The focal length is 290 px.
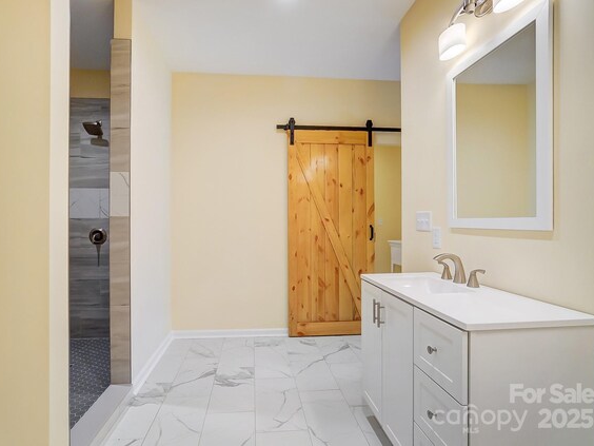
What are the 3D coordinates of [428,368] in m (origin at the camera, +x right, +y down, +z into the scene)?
(0.50, 0.55, 1.15)

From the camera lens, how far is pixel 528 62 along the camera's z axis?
125 centimetres

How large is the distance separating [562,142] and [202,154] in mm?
2741

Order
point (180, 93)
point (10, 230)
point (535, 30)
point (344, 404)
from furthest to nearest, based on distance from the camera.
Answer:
1. point (180, 93)
2. point (344, 404)
3. point (535, 30)
4. point (10, 230)

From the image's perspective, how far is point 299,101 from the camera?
314 cm

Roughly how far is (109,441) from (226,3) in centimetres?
281

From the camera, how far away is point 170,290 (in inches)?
115

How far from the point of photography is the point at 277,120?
122 inches

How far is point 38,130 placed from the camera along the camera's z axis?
1003mm

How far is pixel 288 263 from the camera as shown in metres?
3.10

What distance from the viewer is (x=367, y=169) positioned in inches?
126

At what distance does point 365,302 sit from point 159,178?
2.01m

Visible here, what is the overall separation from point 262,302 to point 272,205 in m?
1.03

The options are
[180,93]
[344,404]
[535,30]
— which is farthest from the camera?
[180,93]

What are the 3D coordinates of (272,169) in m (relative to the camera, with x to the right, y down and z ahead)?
(-0.27, -0.57, 3.10)

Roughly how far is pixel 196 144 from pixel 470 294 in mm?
2699

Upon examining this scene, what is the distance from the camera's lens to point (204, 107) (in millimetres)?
3000

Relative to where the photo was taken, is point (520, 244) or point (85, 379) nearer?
point (520, 244)

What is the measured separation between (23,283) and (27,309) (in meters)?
0.10

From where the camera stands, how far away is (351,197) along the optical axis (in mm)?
3167

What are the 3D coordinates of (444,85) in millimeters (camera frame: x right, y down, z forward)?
(873, -815, 1793)

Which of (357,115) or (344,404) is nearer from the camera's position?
(344,404)
